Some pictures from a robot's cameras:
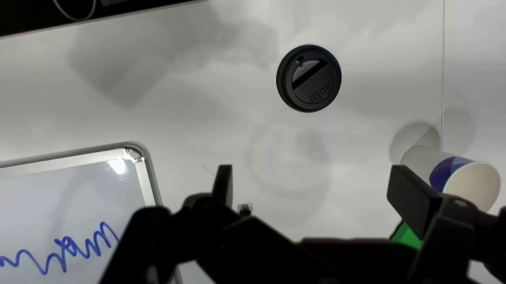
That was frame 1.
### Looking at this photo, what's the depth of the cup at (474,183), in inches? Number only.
13.3

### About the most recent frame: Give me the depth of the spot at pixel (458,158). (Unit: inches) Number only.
13.8

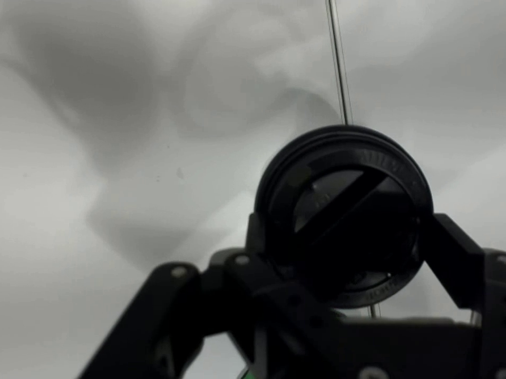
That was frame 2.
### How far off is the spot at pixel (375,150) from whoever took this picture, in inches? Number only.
5.9

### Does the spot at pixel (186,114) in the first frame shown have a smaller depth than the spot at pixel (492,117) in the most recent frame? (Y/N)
N.

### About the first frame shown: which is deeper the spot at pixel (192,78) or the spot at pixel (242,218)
spot at pixel (192,78)

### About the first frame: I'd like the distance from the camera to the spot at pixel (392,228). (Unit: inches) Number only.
17.1

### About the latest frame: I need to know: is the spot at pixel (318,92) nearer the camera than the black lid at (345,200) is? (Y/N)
N.

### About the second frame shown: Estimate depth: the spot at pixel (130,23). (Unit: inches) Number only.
9.2

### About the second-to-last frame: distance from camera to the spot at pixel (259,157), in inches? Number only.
14.6

